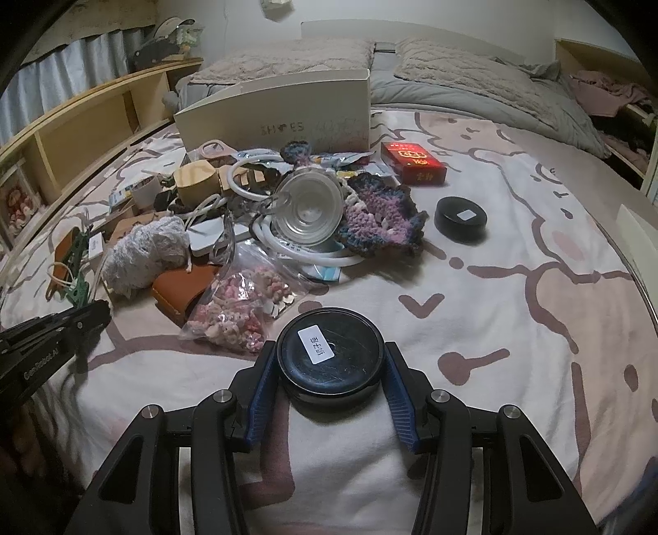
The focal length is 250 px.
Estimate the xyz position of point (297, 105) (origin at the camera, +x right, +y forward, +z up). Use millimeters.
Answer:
(-44, 275, 235)

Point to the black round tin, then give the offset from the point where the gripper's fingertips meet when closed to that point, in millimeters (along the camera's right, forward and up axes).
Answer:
(330, 357), offset (-1, -26, 6)

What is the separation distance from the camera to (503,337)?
4.75 inches

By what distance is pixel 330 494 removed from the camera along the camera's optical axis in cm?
7.5

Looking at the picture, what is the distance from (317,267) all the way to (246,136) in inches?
11.08

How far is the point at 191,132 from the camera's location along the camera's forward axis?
30.8cm

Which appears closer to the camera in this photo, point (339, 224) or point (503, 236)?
point (339, 224)

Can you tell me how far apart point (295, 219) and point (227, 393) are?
0.428 ft

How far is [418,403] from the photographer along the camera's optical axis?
7.3 centimetres

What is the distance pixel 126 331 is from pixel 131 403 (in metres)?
0.060

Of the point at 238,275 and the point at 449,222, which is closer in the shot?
the point at 238,275

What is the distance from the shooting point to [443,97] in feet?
2.088

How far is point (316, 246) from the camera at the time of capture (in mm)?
172

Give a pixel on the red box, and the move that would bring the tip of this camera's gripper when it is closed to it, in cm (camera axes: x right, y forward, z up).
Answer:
(412, 163), offset (8.9, 11.8, 16.9)

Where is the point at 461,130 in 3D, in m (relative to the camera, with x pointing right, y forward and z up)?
(0.287, 0.431, 0.335)

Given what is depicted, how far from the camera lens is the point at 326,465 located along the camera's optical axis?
0.273 ft

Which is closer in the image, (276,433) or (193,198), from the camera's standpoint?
(276,433)

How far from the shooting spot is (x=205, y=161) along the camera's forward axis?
237mm

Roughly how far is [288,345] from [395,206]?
136mm
